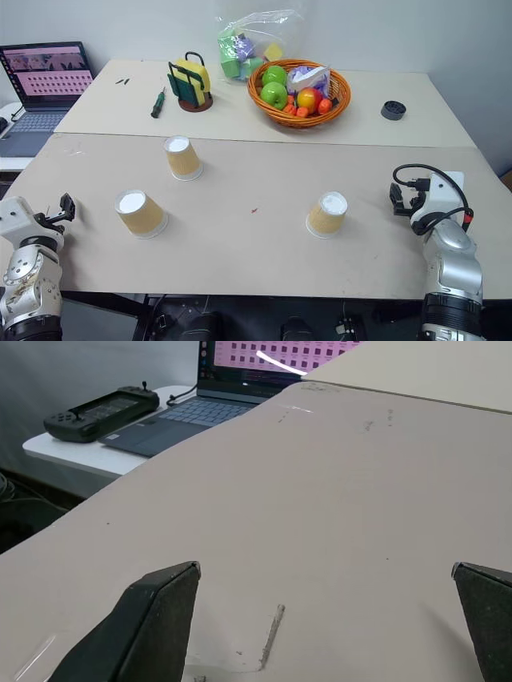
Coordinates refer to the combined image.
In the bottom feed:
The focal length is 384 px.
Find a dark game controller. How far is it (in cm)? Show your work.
Location: (100, 411)
Edge pixels: (52, 436), (156, 394)
Apparent size = sqrt((156 - 52)^2 + (436 - 394)^2) = 112 px
Real size ≈ 20.5 cm
Distance from the camera = focal length * real size / apparent size = 384 * 20.5 / 112 = 70.3 cm
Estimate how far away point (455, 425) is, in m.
0.249
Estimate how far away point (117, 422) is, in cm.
65.6
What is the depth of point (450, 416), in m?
0.262
